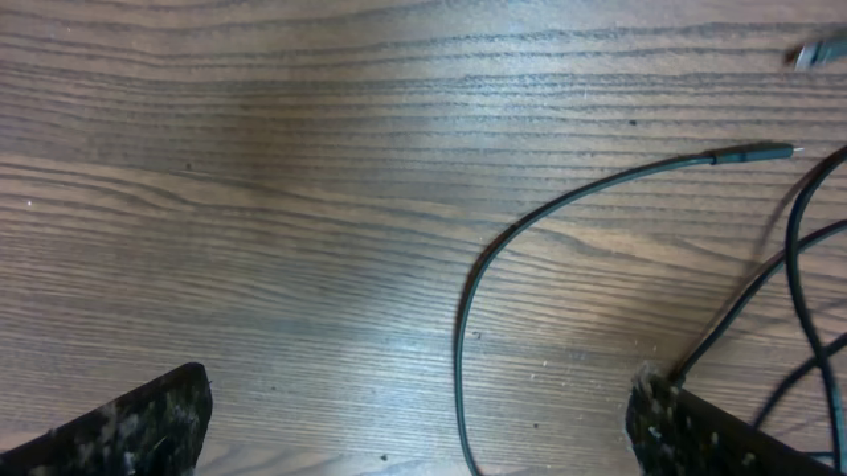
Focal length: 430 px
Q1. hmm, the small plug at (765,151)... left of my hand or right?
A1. right

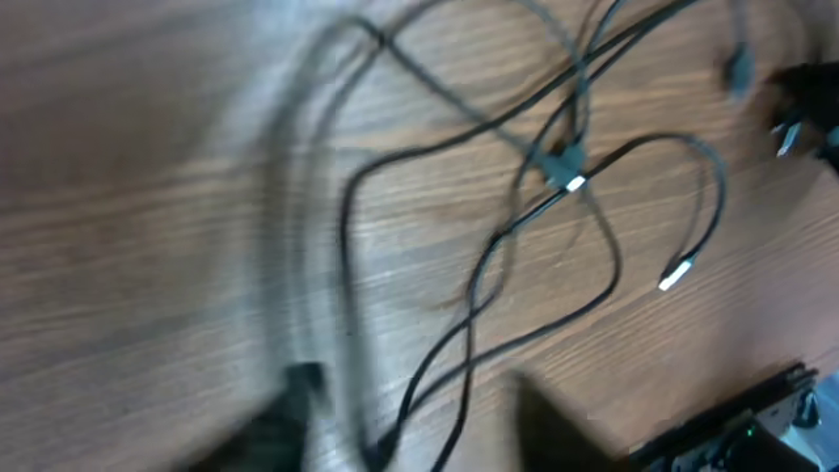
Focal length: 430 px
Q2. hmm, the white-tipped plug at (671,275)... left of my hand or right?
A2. right

